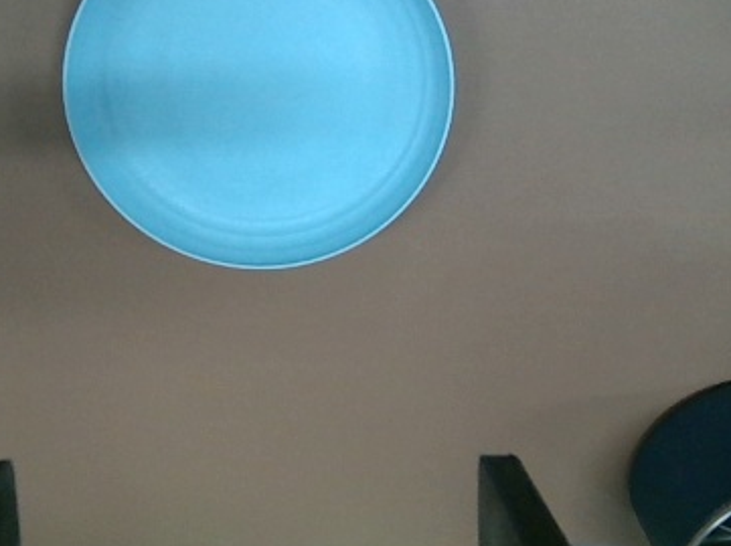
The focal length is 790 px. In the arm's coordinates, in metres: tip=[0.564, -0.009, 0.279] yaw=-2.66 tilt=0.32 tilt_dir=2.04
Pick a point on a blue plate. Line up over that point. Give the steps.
Blue plate: pixel (260, 77)
Where the gripper would land: (278, 75)
Error right in the image ≈ -0.010 m
Error up in the image ≈ -0.002 m
Image right, in the arm's axes = (cos(yaw), sin(yaw)) = (cos(-2.66), sin(-2.66)) = (-0.886, -0.463)
Image up, in the arm's axes = (-sin(yaw), cos(yaw)) = (0.463, -0.886)
Move = error right * image right + error up * image up = -0.010 * (-0.886, -0.463) + (-0.002) * (0.463, -0.886) = (0.008, 0.006) m
New position = tip + move = (0.564, -0.009) + (0.008, 0.006) = (0.572, -0.003) m
Distance to move = sqrt(0.008^2 + 0.006^2) = 0.010 m
Lined up before the move (within 0.02 m)? 0.010 < 0.02, so yes
